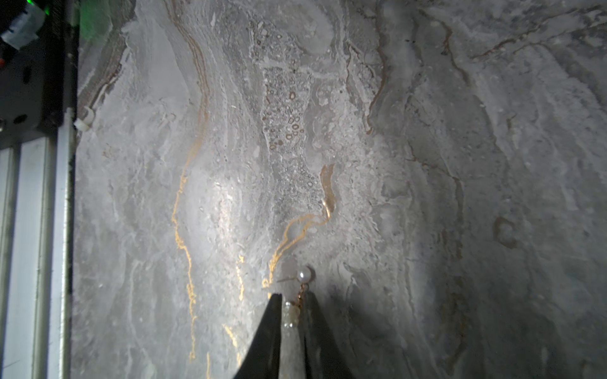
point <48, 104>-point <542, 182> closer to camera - point <542, 182>
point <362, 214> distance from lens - 119 mm
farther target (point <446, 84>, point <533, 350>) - point <446, 84>
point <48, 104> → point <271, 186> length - 171 mm
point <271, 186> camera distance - 128 mm
